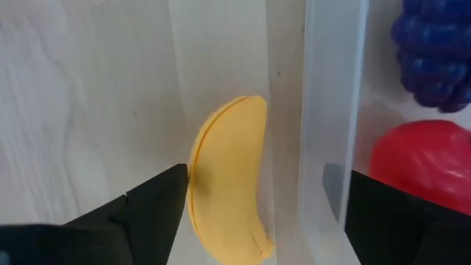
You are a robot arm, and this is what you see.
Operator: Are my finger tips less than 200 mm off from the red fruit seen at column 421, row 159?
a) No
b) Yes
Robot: b) Yes
